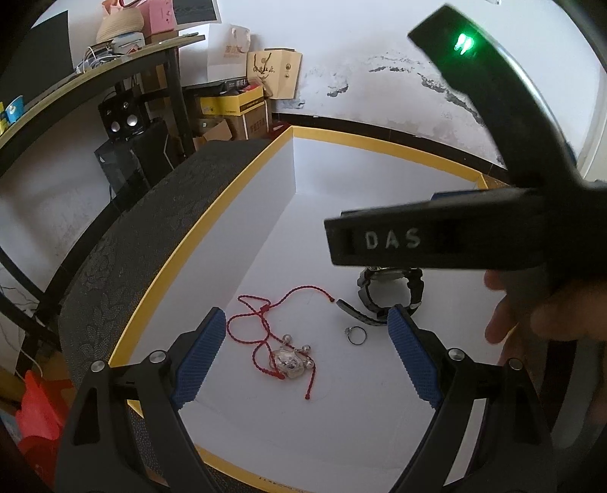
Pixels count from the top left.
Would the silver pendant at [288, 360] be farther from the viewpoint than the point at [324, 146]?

No

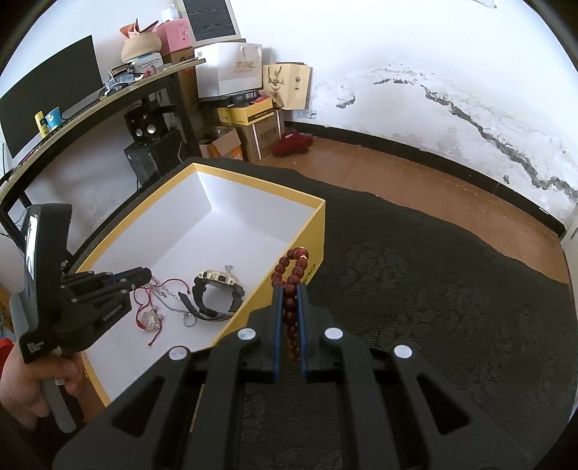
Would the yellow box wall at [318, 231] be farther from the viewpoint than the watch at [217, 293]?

No

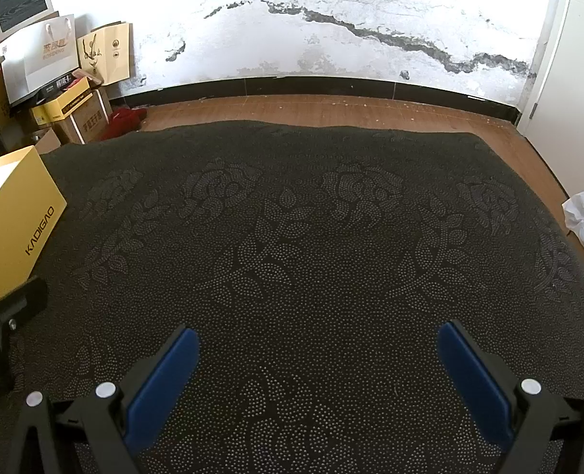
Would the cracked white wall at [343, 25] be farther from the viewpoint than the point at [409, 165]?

Yes

